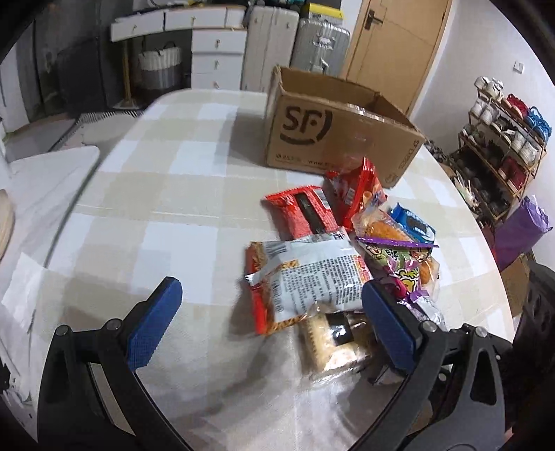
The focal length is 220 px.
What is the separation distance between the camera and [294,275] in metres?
0.17

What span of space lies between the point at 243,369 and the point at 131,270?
0.14m

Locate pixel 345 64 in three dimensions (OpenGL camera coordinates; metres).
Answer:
(0.825, 1.886, -1.940)

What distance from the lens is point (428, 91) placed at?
6.783 feet

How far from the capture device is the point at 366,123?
0.24 meters

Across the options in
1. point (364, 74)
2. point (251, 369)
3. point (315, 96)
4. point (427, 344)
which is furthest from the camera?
point (364, 74)

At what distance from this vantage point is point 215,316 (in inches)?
6.86

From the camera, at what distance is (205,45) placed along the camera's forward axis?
3.874 feet

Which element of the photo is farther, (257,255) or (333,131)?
(333,131)

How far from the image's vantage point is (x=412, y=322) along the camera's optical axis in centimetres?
6.8

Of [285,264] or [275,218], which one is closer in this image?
[285,264]

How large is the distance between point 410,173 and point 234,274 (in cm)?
40.1

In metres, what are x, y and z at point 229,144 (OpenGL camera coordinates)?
(-0.077, 0.130, -0.327)

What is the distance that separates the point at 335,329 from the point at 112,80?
242.2 centimetres

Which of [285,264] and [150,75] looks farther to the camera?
[150,75]

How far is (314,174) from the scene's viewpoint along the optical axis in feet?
1.03

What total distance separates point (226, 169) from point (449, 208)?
0.44 metres

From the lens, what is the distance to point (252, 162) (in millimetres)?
307

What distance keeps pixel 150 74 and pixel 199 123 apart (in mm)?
1683

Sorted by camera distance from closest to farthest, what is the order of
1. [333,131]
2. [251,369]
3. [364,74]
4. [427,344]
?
[427,344]
[251,369]
[333,131]
[364,74]

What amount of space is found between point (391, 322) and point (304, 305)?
0.278 ft

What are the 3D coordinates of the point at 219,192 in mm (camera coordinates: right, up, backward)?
(-72, 41, -260)

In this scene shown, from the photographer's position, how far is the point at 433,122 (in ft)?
6.89
